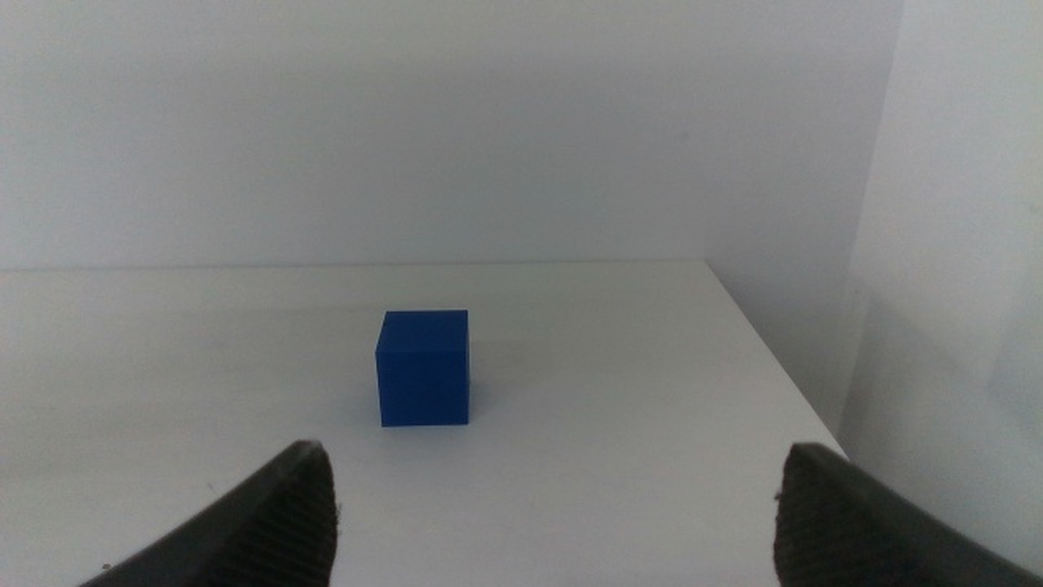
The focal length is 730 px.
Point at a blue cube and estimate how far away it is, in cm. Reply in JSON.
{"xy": [421, 348], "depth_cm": 40.7}
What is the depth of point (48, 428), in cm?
42.7
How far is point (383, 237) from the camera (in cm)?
64.7
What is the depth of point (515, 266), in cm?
65.4
